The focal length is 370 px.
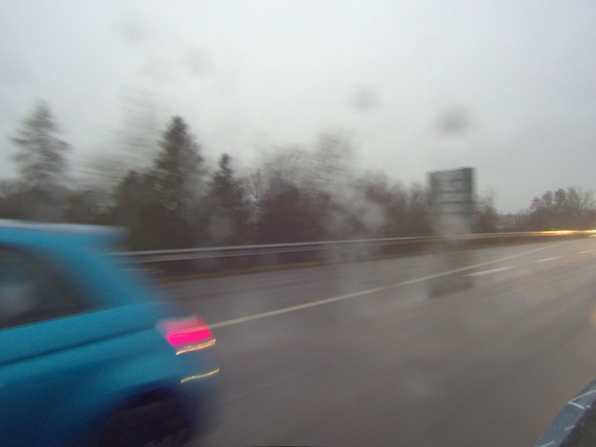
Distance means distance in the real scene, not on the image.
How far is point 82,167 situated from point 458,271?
39.6 ft

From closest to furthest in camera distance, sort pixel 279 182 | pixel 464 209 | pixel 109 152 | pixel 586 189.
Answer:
pixel 109 152, pixel 464 209, pixel 279 182, pixel 586 189

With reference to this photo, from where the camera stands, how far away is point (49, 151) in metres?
36.0

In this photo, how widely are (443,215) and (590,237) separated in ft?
62.5

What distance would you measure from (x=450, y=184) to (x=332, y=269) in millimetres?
15491

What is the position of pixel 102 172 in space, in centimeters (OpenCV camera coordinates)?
(-725, -181, 1342)

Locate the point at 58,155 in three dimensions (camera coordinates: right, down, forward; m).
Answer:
(-23.89, -6.52, 35.93)

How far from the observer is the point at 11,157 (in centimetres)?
3577

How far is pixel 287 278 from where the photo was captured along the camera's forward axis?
30.9 ft

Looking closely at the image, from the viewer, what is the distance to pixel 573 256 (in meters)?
15.8

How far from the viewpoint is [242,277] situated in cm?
957

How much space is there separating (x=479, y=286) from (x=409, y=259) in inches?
232

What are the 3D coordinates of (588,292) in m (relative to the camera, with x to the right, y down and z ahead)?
(5.99, 1.38, 7.89)

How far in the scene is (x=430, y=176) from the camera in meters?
24.6

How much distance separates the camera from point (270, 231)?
1680 centimetres

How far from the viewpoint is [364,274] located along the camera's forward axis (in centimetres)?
1025

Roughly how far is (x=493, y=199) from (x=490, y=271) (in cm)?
2378

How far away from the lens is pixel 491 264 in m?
12.8

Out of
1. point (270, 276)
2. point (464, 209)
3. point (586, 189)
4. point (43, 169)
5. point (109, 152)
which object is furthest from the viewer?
point (586, 189)

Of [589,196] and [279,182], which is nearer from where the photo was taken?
[279,182]

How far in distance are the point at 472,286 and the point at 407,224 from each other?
44.0 ft

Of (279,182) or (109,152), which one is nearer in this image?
(109,152)

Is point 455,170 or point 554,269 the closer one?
point 554,269
